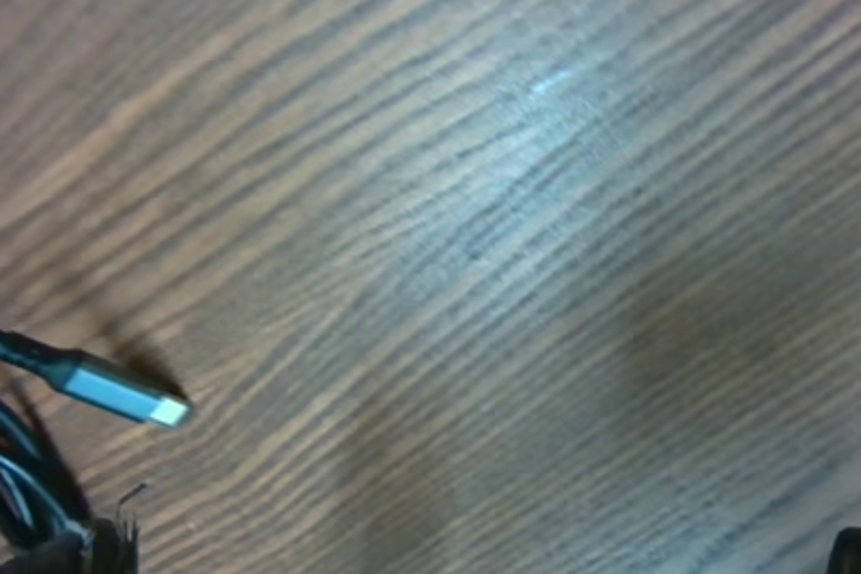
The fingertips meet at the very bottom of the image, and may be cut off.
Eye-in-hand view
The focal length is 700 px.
Q: Please report the left/right offset of the small connector from the gripper.
1: right 9.6 centimetres
2: left 9.6 centimetres
A: 2
Q: Tell me whether the jaws would still fall short of the small connector once pushed 4 centimetres along their axis.
1: No
2: Yes
A: 2
